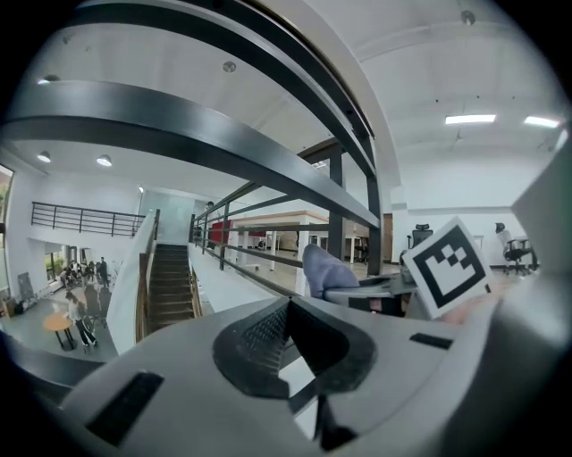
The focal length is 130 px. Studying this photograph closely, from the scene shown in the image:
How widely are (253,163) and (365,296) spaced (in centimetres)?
19.3

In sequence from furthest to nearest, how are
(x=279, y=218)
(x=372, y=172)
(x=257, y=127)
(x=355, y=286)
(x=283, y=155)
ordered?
(x=257, y=127) > (x=279, y=218) > (x=372, y=172) > (x=355, y=286) > (x=283, y=155)

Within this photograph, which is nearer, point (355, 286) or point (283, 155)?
point (283, 155)

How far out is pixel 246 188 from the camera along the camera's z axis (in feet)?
3.86

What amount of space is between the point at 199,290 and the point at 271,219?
10.614 feet

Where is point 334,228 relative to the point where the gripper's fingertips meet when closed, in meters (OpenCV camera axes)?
(0.171, -0.061, 0.406)

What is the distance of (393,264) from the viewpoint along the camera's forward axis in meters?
3.08

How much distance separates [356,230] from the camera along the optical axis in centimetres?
405.4

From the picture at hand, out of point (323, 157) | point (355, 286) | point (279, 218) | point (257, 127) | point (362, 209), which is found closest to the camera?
point (355, 286)

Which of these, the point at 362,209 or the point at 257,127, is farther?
the point at 257,127

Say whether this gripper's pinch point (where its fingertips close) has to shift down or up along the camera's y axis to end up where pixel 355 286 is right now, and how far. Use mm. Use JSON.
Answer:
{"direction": "down", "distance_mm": 30}

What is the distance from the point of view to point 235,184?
607.0 centimetres

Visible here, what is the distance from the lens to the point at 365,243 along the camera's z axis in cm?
371.1

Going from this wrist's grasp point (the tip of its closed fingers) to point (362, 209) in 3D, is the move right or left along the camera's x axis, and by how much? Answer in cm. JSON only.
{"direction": "right", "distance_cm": 15.1}

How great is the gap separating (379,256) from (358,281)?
28.1 cm

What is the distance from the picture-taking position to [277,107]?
2444 mm

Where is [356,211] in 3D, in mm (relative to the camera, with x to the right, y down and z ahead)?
(130, -35, 246)

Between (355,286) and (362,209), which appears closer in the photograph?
(355,286)

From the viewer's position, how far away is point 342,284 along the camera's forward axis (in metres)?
0.18

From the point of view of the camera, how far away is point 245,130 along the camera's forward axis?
0.13m

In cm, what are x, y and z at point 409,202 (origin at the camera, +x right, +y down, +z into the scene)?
(317.2, -73.7, 283.6)

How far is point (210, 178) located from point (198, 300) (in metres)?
4.94

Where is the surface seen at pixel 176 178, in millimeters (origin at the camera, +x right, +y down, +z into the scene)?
(-4592, -2128, 4388)

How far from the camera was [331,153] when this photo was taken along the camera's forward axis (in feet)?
1.84

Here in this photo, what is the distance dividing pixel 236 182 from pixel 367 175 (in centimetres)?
666.6

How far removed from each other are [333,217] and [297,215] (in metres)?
0.51

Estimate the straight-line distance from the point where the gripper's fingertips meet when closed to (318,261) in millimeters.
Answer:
100
